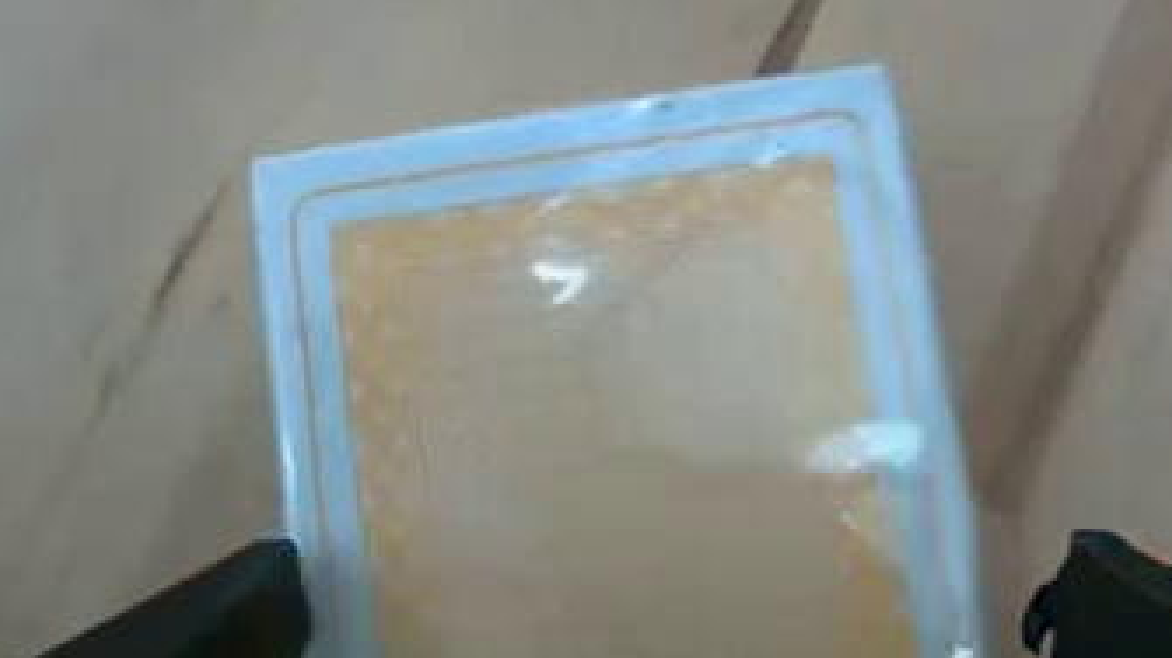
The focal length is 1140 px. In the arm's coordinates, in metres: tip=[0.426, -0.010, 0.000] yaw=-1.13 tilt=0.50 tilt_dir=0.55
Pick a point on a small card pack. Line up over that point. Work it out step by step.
Small card pack: at (638, 533)
Going straight down, the gripper lands at: (667, 582)
Gap right in the image ~ -0.002 m
Gap up in the image ~ 0.004 m
Image right, in the arm's axes = (cos(yaw), sin(yaw)) = (cos(-1.13), sin(-1.13)) = (0.427, -0.904)
Image up, in the arm's axes = (-sin(yaw), cos(yaw)) = (0.904, 0.427)
Move = gap right * image right + gap up * image up = -0.002 * (0.427, -0.904) + 0.004 * (0.904, 0.427) = (0.003, 0.004) m
Goal = tip + move = (0.426, -0.010) + (0.003, 0.004) = (0.429, -0.006) m
Distance to move = sqrt(0.003**2 + 0.004**2) = 0.005 m
Lined up before the move (within 0.02 m)? 0.005 < 0.02, so yes
